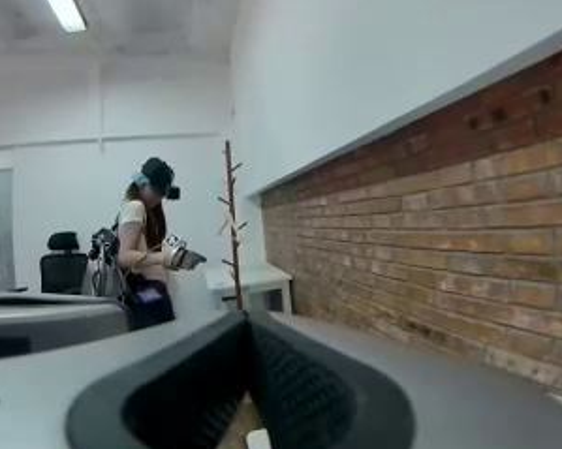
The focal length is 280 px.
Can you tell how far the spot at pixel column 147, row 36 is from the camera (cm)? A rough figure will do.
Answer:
The camera is 241 cm from the spot at pixel column 147, row 36.
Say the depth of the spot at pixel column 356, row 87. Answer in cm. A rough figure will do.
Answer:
Estimated at 81 cm.
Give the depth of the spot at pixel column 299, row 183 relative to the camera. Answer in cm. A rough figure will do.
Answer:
The depth is 177 cm.
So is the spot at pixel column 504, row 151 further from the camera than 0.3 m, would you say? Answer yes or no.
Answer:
Yes
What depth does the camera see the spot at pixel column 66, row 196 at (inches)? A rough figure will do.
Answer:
I'd estimate 94 in.
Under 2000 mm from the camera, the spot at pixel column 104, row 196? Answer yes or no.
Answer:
No
